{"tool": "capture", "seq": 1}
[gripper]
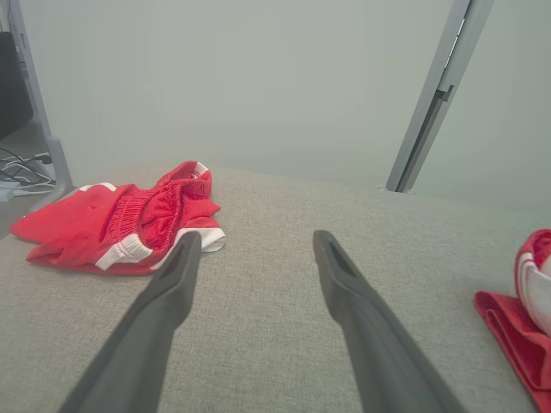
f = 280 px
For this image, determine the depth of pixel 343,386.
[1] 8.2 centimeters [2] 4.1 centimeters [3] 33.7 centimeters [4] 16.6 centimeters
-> 4
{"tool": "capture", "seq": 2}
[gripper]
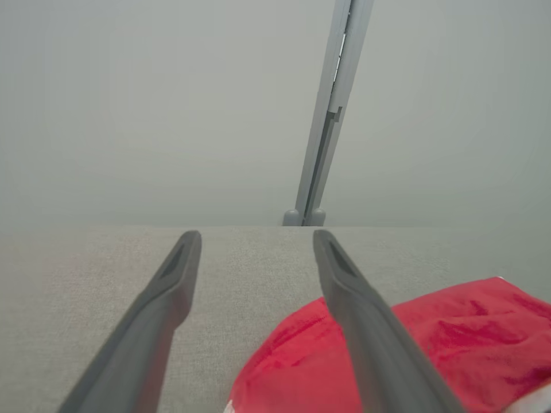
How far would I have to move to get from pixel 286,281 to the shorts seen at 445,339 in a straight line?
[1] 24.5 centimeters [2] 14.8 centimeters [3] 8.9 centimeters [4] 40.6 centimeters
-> 2
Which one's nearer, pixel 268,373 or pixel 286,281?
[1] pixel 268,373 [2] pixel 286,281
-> 1
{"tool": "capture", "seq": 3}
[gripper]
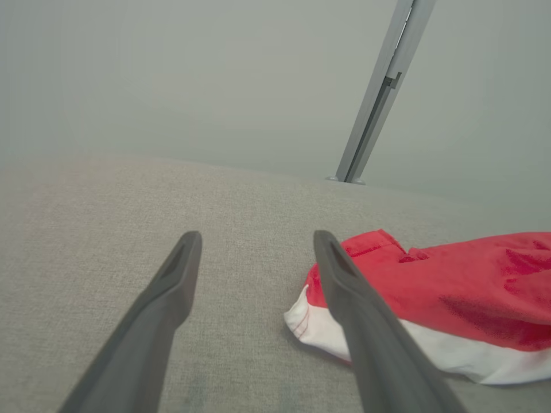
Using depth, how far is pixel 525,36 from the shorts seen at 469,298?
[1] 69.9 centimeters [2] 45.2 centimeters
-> 1
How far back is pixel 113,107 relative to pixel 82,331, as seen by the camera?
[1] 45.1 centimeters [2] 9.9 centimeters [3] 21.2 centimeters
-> 1
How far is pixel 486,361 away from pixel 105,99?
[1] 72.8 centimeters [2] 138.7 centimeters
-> 1
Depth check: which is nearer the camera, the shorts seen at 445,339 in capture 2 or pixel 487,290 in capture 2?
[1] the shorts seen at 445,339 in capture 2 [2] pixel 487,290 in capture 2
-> 1
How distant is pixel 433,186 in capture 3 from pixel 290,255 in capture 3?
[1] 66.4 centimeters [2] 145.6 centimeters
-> 1
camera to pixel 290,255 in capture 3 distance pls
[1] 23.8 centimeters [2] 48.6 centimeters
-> 1
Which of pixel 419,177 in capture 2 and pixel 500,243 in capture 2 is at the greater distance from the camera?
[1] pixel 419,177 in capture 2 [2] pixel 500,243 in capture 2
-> 1
